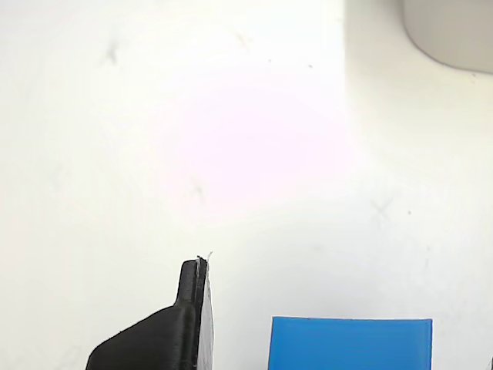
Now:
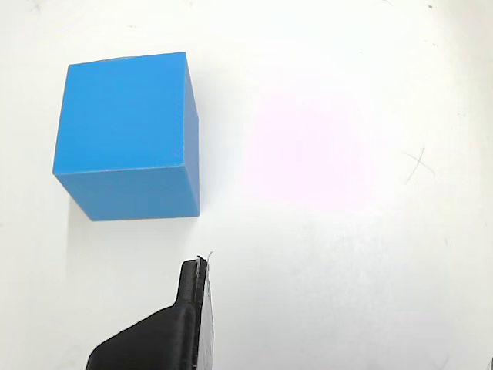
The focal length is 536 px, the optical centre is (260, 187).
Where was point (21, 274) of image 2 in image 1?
out of view
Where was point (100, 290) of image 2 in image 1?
out of view
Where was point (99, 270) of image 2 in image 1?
out of view
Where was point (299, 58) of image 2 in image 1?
[475, 302]
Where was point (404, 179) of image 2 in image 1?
out of view
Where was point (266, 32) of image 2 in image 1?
[446, 267]
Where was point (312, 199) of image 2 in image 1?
out of view
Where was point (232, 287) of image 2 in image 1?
out of view
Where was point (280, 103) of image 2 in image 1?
[454, 354]
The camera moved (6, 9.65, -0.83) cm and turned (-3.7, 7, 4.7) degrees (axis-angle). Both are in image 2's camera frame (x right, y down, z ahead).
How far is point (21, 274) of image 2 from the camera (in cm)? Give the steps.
Same point in image 1: out of view, so can't triangulate
Depth ≈ 21.1 cm
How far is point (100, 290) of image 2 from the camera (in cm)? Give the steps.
Same point in image 1: out of view, so can't triangulate
Depth ≈ 20.9 cm
